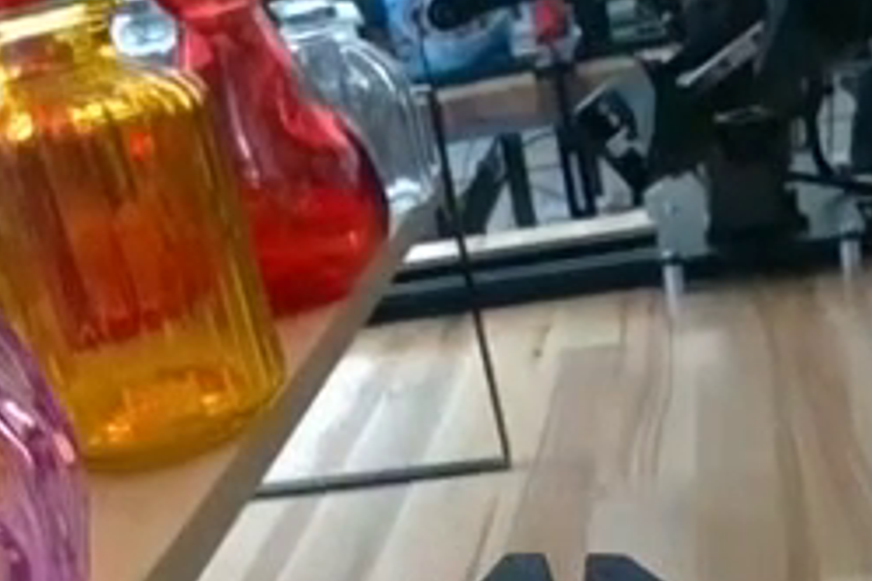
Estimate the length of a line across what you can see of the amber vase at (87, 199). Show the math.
Actual size ≈ 9.4 cm
Opposite edges: (35, 8), (158, 461)
Apparent size = sqrt((158 - 35)^2 + (461 - 8)^2) = 469 px
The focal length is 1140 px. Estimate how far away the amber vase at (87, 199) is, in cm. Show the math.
Depth = focal length * actual size / apparent size = 1140 * 9.4 / 469 = 22.8 cm
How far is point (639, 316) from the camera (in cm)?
69.4
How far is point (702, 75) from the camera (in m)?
0.543
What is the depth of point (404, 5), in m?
1.939
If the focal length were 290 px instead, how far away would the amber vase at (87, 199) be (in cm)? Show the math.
Depth = focal length * actual size / apparent size = 290 * 9.4 / 469 = 5.8 cm
